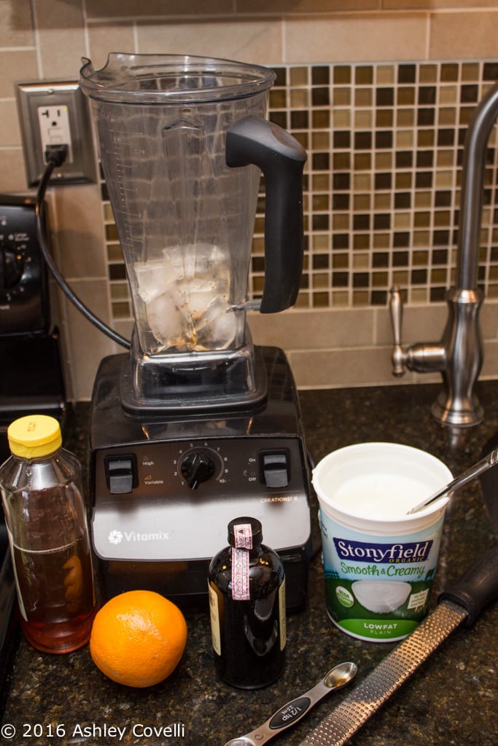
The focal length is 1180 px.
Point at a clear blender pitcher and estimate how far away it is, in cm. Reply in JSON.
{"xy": [196, 217], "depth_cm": 100.2}
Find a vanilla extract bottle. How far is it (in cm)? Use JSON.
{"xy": [247, 608], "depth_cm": 89.3}
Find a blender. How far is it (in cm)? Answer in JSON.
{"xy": [195, 325], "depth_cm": 101.2}
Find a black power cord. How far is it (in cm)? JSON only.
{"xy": [54, 162], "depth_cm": 118.7}
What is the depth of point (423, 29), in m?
1.196
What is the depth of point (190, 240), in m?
1.010
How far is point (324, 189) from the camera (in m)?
1.257
